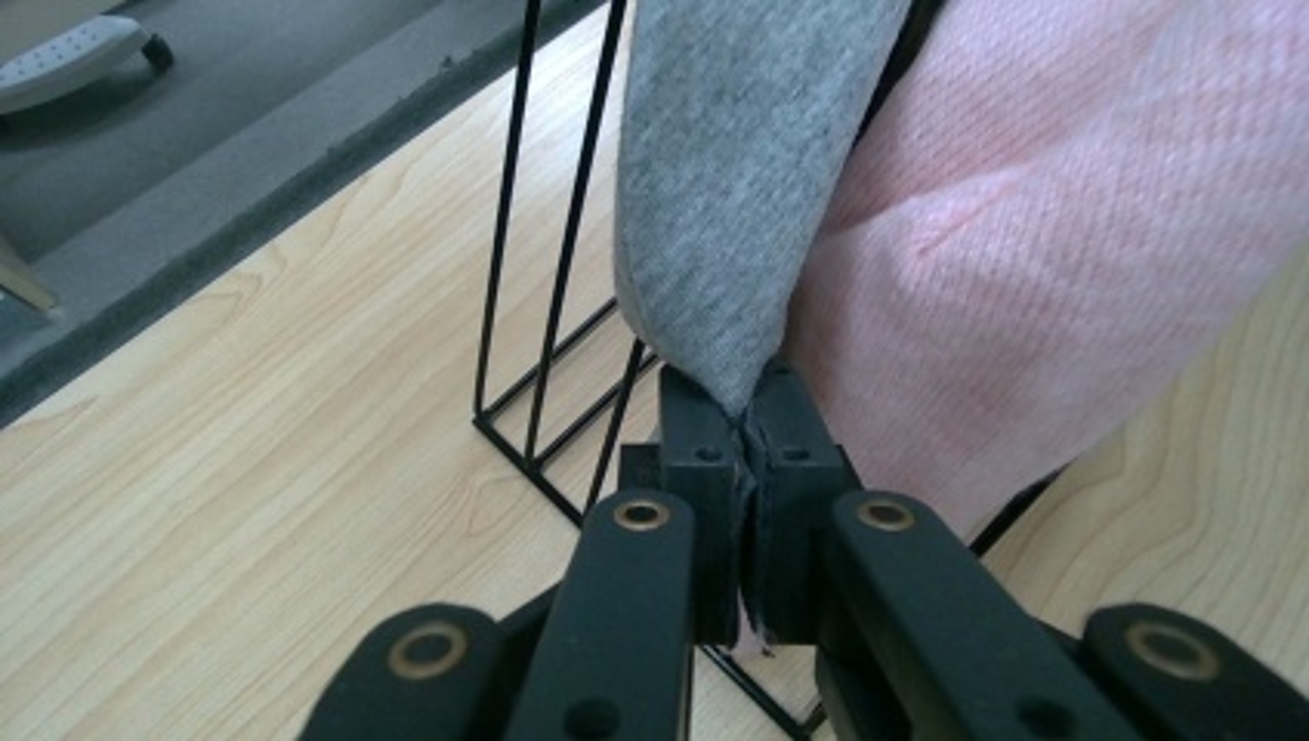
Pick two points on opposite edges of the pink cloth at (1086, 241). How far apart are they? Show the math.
Real size ≈ 5.6 cm
Edge pixels: (914, 70), (1196, 351)
Apparent size = sqrt((1196 - 914)^2 + (351 - 70)^2) = 398 px
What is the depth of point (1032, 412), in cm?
9.7
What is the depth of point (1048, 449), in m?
0.105
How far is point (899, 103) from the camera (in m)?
0.103
